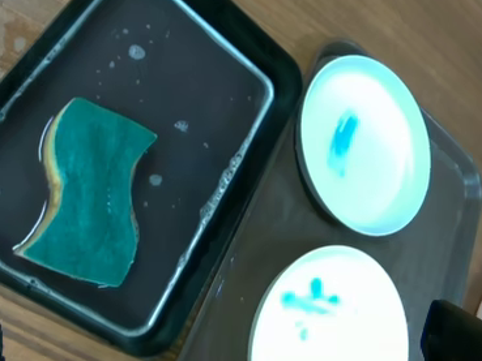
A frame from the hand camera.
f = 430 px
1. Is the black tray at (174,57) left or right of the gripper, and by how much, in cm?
left: 3.1 cm
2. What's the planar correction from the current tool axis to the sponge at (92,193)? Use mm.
left: 78 mm, down: 61 mm
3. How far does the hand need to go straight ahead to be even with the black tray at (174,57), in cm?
28.4 cm
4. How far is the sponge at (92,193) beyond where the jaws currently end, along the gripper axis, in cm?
17.2 cm
